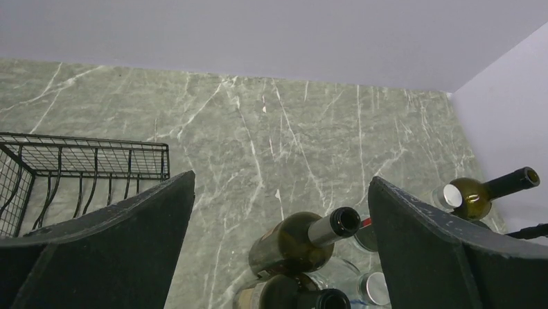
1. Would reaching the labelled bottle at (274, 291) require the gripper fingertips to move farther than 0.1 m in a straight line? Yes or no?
Yes
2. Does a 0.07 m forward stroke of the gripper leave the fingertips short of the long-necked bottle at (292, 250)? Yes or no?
No
